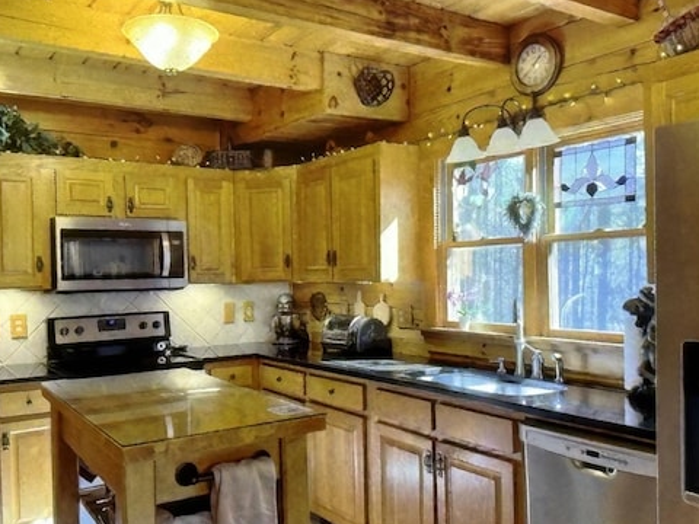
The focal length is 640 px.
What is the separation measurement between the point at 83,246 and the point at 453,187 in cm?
211

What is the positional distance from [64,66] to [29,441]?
2.03 m

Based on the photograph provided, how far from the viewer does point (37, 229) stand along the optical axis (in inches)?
138

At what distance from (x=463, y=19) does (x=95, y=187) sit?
7.33 ft

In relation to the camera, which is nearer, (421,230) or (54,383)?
(54,383)

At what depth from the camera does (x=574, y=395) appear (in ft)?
8.40

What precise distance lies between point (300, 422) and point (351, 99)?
2216mm

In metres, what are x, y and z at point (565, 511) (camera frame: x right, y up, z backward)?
(0.73, -0.84, -2.18)

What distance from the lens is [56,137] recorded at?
383 centimetres

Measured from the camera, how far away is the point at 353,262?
3675mm

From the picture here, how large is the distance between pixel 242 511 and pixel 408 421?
47.2 inches

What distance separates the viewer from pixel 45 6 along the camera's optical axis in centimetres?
266

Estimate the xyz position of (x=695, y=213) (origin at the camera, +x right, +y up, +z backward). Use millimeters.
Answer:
(920, 129, -1776)

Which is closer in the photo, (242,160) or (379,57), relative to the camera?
(379,57)

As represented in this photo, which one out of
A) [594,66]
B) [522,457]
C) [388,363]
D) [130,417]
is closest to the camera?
[130,417]

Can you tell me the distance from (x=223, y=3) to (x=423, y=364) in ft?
6.66

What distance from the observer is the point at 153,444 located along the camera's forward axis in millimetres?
1614

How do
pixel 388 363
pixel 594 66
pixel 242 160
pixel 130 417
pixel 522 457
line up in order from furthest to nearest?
pixel 242 160
pixel 388 363
pixel 594 66
pixel 522 457
pixel 130 417

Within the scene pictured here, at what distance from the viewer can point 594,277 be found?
2.88 metres

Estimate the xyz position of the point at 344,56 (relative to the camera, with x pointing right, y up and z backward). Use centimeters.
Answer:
(-3, 114, -359)

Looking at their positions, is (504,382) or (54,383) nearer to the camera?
(54,383)

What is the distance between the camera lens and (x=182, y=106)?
154 inches

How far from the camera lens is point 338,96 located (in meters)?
3.57
